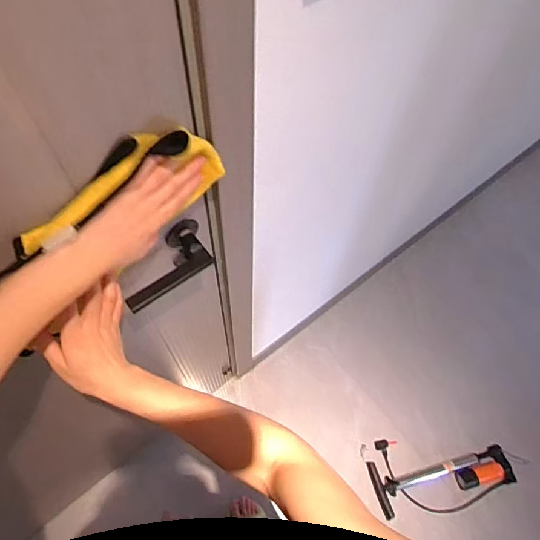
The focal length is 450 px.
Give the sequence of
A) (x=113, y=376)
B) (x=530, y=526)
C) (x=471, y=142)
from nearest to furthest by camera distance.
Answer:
(x=113, y=376) < (x=530, y=526) < (x=471, y=142)

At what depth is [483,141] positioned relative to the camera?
1986mm

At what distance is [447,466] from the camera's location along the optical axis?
1414 millimetres

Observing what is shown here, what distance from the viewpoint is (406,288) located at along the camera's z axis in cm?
172.6

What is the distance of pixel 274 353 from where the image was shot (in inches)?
63.71

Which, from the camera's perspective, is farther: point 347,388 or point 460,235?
point 460,235

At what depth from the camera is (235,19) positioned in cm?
41.0

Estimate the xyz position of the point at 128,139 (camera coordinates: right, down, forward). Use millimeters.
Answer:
(-135, -125, 434)

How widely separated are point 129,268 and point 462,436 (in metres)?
1.271

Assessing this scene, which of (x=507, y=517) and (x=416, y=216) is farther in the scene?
(x=416, y=216)

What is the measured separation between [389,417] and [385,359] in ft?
0.659

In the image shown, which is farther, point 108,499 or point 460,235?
point 460,235

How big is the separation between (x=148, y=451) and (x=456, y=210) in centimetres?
153.7

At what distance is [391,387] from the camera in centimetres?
154.4

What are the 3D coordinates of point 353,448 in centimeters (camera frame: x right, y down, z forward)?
(26.8, 57.7, 146.0)

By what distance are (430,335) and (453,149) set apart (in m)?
0.803

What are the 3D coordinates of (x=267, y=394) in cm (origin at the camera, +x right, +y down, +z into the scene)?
(-1.0, 43.8, 159.3)

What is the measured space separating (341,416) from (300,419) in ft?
0.457

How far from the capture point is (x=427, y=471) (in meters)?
1.415

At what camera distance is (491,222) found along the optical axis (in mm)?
1945

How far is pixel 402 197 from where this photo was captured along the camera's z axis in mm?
1742

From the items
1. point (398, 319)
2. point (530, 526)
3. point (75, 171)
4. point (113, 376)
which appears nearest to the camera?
point (75, 171)

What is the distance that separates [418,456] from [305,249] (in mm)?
758
